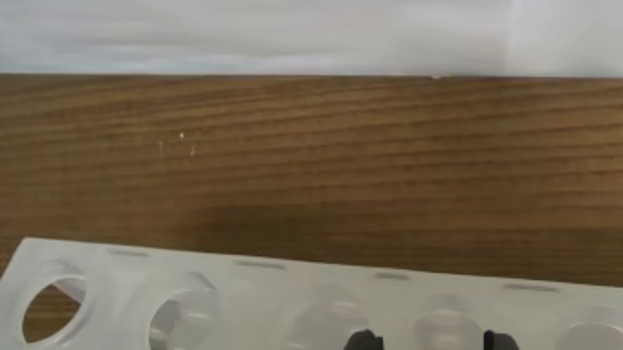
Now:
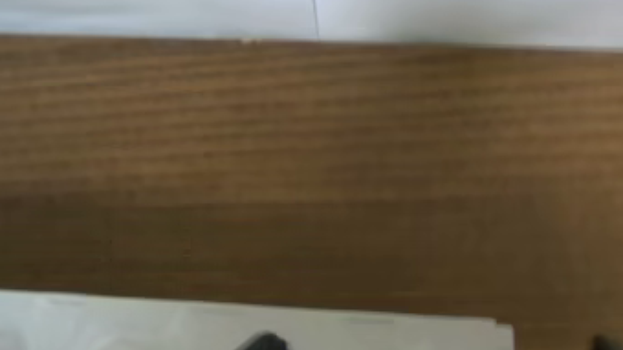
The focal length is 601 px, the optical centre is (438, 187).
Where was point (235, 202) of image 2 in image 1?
[442, 227]
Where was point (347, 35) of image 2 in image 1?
[533, 70]
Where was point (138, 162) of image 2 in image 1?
[347, 189]
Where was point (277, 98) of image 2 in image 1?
[471, 129]
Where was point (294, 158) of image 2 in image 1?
[493, 186]
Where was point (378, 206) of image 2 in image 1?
[581, 232]
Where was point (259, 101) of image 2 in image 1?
[454, 133]
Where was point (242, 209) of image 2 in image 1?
[449, 234]
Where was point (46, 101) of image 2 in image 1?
[259, 134]
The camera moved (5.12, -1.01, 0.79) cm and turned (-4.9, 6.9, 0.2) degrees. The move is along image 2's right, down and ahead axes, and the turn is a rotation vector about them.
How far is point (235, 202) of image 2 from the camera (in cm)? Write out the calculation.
Match in image 1: (442, 227)
Lens distortion: small
With the camera's turn undone = (442, 227) rotated by (4.9, -6.9, -0.2) degrees = (369, 176)
Parallax in x = 369 − 235 = 134 px
Pixels from centre = 369 − 438 = -69 px
Depth = (focal length × move right − pixels from centre × move ahead) ÷ parallax = (601 × 5.12 − (-69) × 0.79) ÷ 134 = (3077.12 − (-54.51)) ÷ 134 = 3131.63 ÷ 134 = 23.4 cm
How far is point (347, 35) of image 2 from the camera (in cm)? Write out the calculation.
Match in image 1: (533, 70)
Lens distortion: small
With the camera's turn undone = (533, 70) rotated by (4.9, -6.9, -0.2) degrees = (460, 17)
Parallax in x = 460 − 347 = 113 px
Pixels from centre = 460 − 438 = 22 px
Depth = (focal length × move right − pixels from centre × move ahead) ÷ parallax = (601 × 5.12 − 22 × 0.79) ÷ 113 = (3077.12 − 17.38) ÷ 113 = 3059.74 ÷ 113 = 27.1 cm
